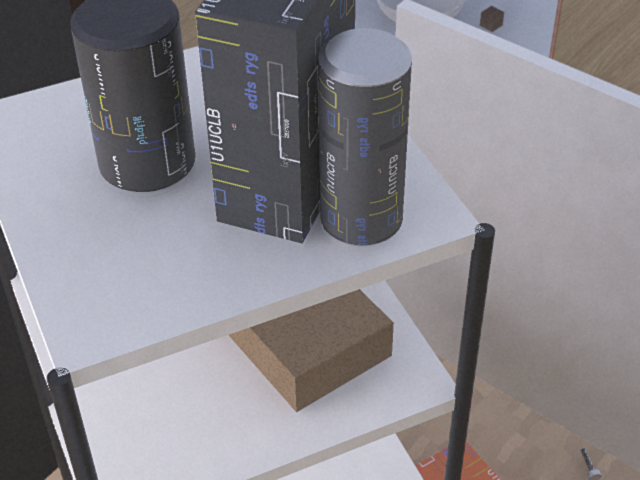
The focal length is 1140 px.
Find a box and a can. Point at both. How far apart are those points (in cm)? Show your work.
Box: pixel (266, 107), depth ≈ 65.2 cm
Can: pixel (135, 91), depth ≈ 69.4 cm
Gap across the image ≈ 8.3 cm
Depth gap = 69.4 − 65.2 = 4.2 cm
Straight-line distance = √(gap across the image² + depth gap²) = √(8.3² + 4.2²) = 9.3 cm
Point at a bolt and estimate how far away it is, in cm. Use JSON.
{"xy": [593, 472], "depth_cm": 121.1}
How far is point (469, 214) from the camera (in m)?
0.739
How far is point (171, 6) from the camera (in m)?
0.696
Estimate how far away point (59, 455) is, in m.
1.119
